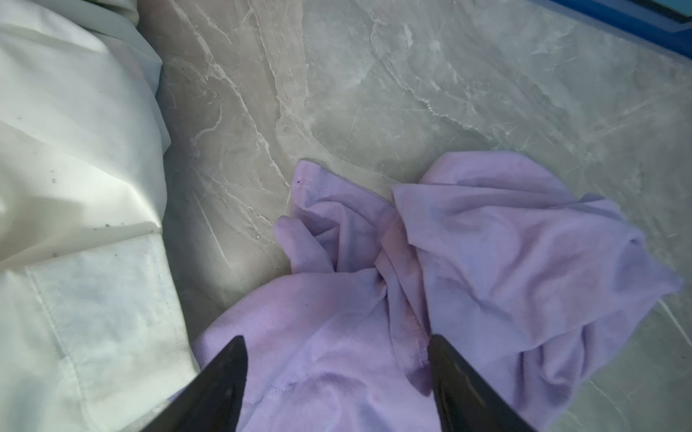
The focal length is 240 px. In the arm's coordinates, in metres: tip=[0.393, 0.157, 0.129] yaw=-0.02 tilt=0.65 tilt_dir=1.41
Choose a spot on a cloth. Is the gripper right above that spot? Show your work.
Cloth: at (508, 266)
Going straight down, the gripper lands at: (325, 311)
Offset right in the image ~ 0.130 m
Offset up in the image ~ 0.026 m
Image right, in the arm's axes = (cos(yaw), sin(yaw)) = (cos(-0.02), sin(-0.02)) = (1.000, -0.020)
Image up, in the arm's axes = (-sin(yaw), cos(yaw)) = (0.020, 1.000)
Move = offset right * image right + offset up * image up = 0.130 * (1.000, -0.020) + 0.026 * (0.020, 1.000) = (0.131, 0.023) m
Goal = tip + move = (0.393, 0.157) + (0.131, 0.023) = (0.524, 0.180) m
Distance to move = sqrt(0.131**2 + 0.023**2) = 0.133 m
Lined up (within 0.02 m)? 0.133 >= 0.02, so no
